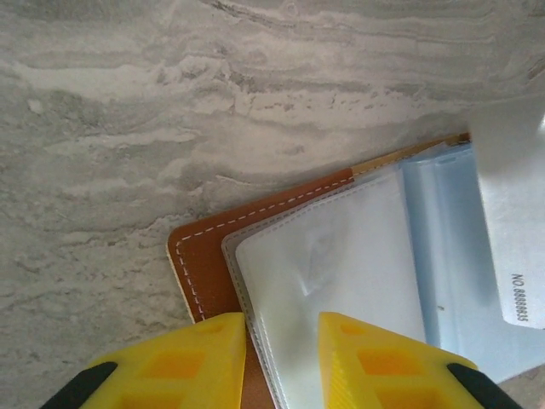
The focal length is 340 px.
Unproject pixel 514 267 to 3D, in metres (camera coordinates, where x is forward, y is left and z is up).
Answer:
(0.098, -0.070, -0.018)

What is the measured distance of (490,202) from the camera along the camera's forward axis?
95mm

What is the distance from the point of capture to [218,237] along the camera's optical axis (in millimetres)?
90

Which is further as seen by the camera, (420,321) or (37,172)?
(420,321)

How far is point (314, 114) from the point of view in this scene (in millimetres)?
98

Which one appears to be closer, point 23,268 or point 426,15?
point 23,268

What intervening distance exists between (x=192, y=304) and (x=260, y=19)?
3.09 inches

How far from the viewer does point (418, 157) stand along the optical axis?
0.359 feet

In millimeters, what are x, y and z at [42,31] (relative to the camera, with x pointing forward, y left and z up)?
(70, 50, 37)

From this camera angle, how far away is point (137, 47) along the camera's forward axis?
0.255 feet

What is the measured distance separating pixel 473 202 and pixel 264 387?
0.09 meters

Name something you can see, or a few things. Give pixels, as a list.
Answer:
- credit card (507, 212)

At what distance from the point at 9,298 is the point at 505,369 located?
16.4 cm

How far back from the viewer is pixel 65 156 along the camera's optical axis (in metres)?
0.08

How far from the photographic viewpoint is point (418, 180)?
0.341ft

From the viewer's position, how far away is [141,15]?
3.03 inches

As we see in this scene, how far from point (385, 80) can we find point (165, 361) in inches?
3.93
